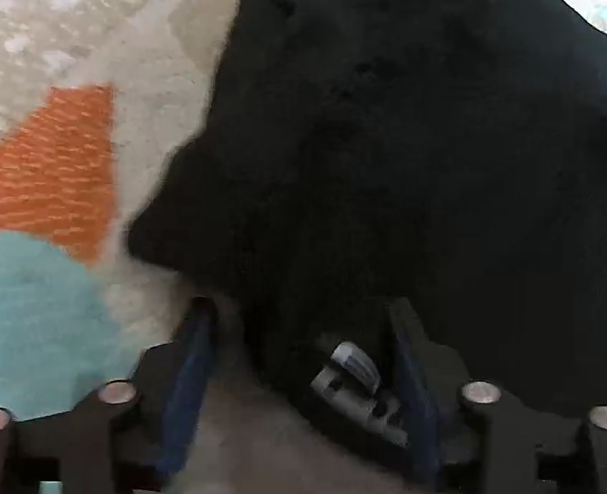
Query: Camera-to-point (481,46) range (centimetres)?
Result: Point (481,46) sits 21.8 cm from the camera.
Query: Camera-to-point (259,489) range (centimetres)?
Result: Point (259,489) sits 11.8 cm from the camera.
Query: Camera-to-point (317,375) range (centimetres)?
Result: Point (317,375) sits 11.7 cm from the camera.
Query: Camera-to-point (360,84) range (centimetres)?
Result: Point (360,84) sits 17.8 cm from the camera.
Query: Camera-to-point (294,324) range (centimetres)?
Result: Point (294,324) sits 12.8 cm from the camera.
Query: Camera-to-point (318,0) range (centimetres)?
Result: Point (318,0) sits 19.7 cm from the camera.
